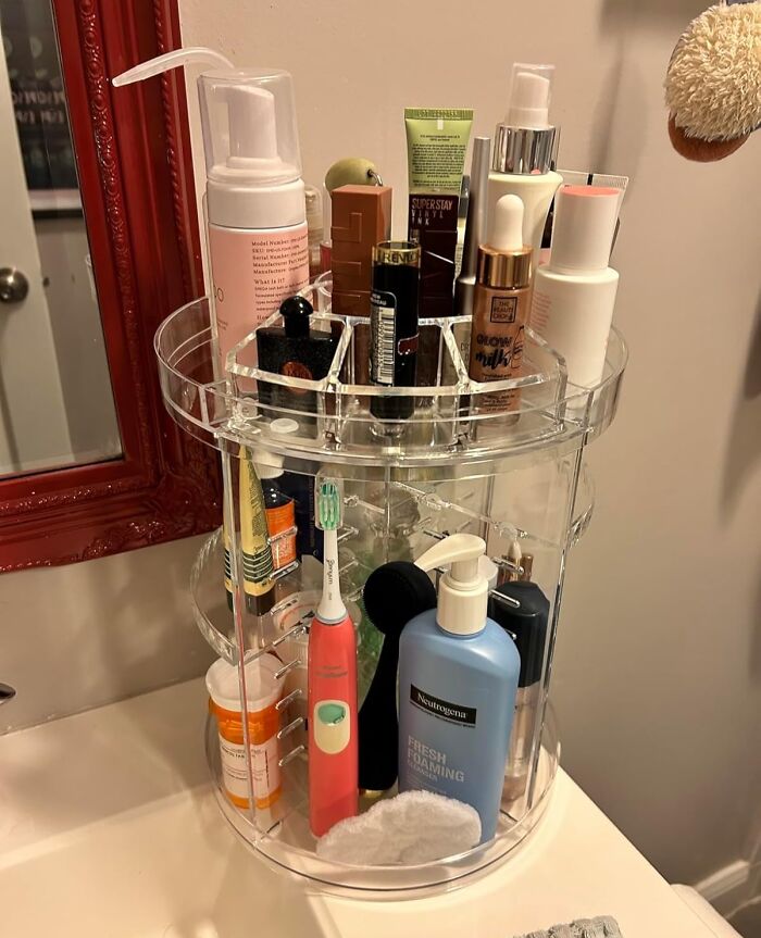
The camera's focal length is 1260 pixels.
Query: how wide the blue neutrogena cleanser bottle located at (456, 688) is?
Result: 7.6 centimeters
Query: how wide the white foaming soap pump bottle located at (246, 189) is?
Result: 5.6 centimeters
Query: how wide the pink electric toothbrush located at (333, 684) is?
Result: 3.0 centimeters
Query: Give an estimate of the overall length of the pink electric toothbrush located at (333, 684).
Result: 22.5 centimeters
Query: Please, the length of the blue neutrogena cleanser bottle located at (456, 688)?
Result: 19.8 centimeters
